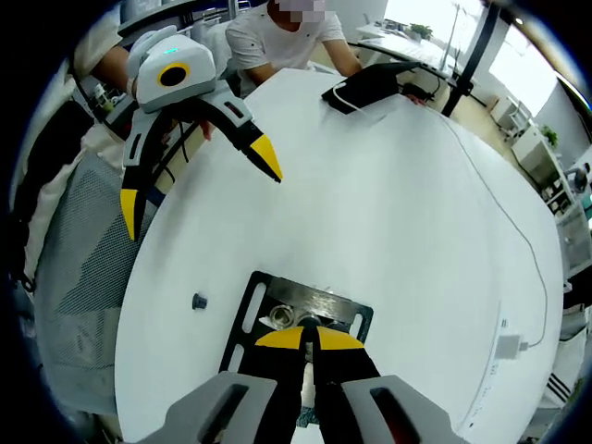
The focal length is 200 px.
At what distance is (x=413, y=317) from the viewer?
0.634 ft

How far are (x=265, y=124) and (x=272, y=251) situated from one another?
226 millimetres

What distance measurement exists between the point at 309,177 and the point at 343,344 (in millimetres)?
216

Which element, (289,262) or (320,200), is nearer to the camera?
(289,262)

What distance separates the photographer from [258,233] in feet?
0.736

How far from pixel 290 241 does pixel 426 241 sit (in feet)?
0.589

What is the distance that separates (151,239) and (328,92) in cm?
38.8

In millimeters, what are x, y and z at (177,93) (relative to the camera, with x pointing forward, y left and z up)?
(122, 127, 137)

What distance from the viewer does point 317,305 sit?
15.7 cm

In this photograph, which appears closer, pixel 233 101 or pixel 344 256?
pixel 233 101

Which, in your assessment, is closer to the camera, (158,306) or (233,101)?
(233,101)

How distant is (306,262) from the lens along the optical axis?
214 millimetres

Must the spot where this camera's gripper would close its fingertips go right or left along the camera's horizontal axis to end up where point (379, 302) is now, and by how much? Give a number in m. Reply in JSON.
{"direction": "right", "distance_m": 0.078}

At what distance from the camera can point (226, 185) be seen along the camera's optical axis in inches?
9.75

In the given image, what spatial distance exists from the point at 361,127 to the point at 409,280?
0.869 ft

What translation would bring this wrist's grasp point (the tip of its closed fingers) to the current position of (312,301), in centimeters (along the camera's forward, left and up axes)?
(3.3, -0.1, 0.5)

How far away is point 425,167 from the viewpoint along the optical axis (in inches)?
10.86

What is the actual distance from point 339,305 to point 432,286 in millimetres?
142

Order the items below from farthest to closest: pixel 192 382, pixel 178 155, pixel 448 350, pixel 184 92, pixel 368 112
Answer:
1. pixel 178 155
2. pixel 368 112
3. pixel 448 350
4. pixel 192 382
5. pixel 184 92

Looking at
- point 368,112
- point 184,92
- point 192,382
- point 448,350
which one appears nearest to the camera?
point 184,92

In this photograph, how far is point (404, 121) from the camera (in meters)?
0.322

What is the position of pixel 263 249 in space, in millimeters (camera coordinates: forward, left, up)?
(218, 49, -17)

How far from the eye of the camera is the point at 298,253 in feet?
0.714

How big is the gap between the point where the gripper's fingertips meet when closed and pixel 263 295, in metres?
0.088

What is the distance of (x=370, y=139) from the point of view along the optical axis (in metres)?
0.291

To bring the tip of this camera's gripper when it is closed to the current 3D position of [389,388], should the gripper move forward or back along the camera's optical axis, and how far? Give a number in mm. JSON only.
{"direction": "back", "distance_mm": 79}

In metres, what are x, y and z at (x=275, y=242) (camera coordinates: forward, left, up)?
(0.221, 0.036, -0.010)
